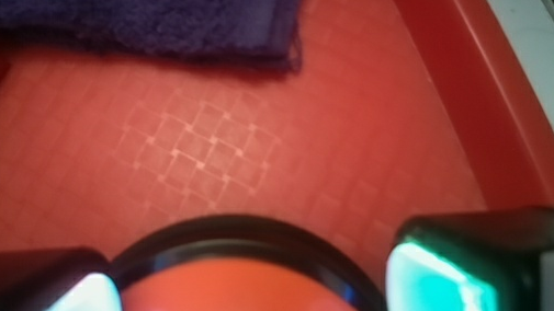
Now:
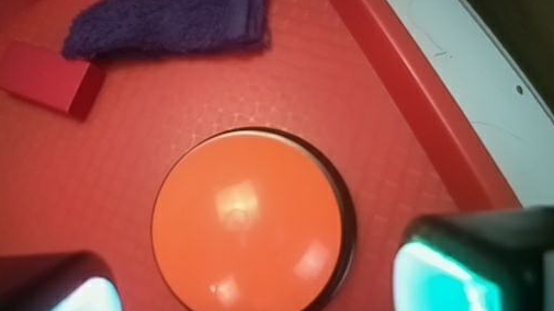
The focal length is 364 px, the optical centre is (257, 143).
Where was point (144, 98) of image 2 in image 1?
[69, 119]
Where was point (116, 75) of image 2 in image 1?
[28, 70]
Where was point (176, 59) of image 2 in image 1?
[134, 61]
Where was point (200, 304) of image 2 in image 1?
out of view
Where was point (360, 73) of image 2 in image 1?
[435, 140]
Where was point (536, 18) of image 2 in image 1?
out of view
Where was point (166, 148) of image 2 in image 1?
[96, 217]
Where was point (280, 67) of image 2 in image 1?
[310, 107]
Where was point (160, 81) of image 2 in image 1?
[102, 95]
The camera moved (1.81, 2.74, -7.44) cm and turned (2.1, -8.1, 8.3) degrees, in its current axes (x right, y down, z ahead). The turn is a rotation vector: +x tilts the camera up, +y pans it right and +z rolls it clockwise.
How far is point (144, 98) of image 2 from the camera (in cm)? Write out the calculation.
Match in image 1: (69, 119)
Lens distortion: small
Corrected for the turn = (69, 119) rotated by (-2.1, 8.1, -8.3) degrees = (130, 156)
Parallax in y = 156 - 98 = 58 px
Pixels from centre = 156 - 143 = 13 px
Depth = (focal length * move down - pixels from centre * move ahead) / parallax = (364 * 2.74 - 13 * (-7.44)) / 58 = (997.36 - (-96.72)) / 58 = 1094.08 / 58 = 18.9 cm
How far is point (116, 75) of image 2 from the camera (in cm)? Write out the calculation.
Match in image 1: (28, 70)
Lens distortion: too large to triangulate
Depth ≈ 19.4 cm
